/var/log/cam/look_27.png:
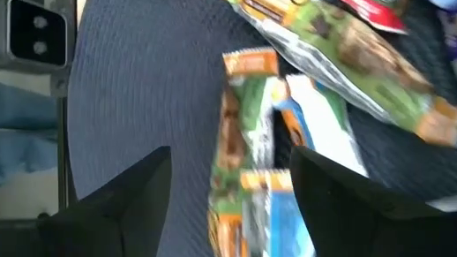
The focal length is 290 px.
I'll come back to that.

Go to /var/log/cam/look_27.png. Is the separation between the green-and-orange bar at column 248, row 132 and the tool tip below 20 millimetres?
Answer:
no
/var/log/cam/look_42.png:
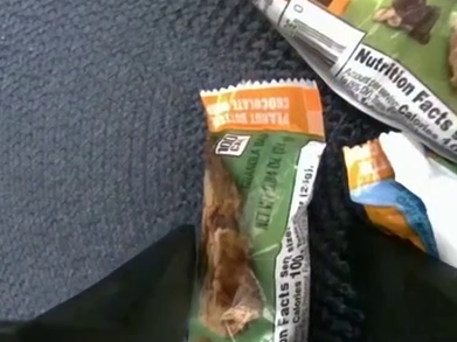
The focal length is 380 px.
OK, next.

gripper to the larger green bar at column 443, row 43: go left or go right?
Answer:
right
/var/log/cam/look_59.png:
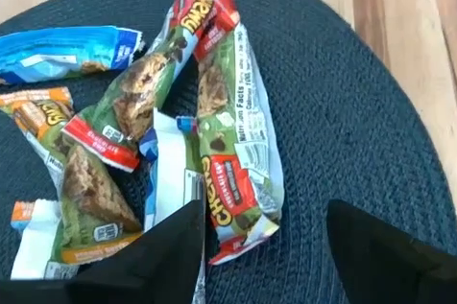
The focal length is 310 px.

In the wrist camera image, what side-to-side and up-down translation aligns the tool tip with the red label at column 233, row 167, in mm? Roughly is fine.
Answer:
left by 11 millimetres / up by 3 millimetres
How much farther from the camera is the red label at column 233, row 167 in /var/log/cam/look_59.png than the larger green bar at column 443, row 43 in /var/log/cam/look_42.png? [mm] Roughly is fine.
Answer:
62 millimetres
